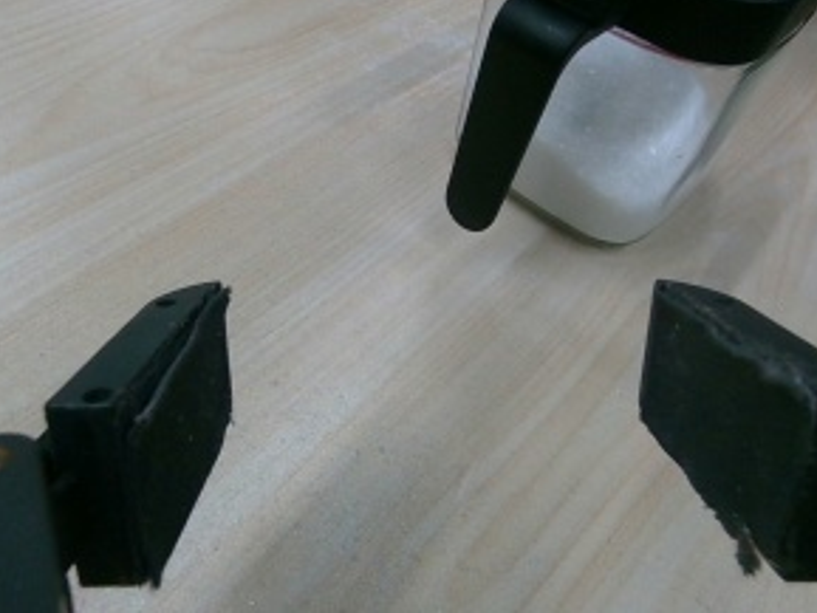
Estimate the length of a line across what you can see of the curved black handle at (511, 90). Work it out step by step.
True size ≈ 5.3 cm
Opposite edges: (447, 200), (558, 10)
Size in the image = sqrt((558 - 447)^2 + (200 - 10)^2) = 220 px
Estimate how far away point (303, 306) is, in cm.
16.7
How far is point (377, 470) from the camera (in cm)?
14.1
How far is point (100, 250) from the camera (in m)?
0.17
